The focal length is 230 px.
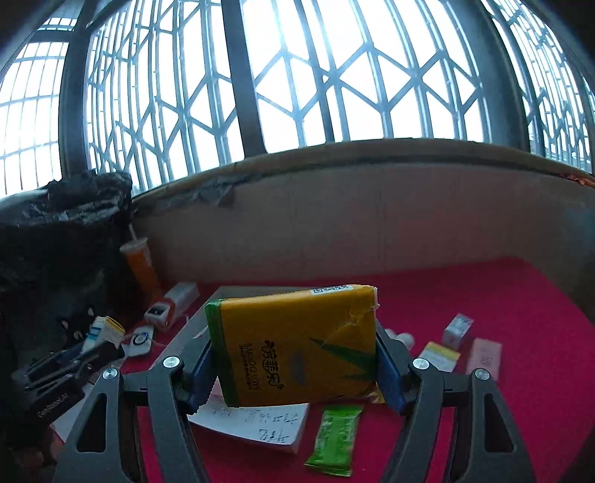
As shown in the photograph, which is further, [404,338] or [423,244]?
[423,244]

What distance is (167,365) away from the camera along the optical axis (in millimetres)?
70

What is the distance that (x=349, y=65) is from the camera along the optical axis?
512 mm

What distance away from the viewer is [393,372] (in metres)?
0.071

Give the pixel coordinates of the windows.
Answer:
[298,74]

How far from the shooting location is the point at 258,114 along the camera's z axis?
0.530 meters

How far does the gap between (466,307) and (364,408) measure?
277 mm

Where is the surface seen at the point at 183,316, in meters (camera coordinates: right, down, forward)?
(-0.253, 0.140, 0.466)

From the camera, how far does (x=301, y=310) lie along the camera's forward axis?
0.089 m

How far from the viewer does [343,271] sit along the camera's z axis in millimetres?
532

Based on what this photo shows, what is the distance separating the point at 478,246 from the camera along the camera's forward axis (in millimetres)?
447

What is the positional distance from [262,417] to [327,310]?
24.8 cm

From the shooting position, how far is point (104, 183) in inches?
17.69

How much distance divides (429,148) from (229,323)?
557mm

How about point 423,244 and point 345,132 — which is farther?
point 345,132

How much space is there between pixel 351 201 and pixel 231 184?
0.271m

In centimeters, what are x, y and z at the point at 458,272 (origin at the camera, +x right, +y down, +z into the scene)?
(39.1, 4.0, 44.5)

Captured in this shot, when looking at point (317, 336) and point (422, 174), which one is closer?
point (317, 336)
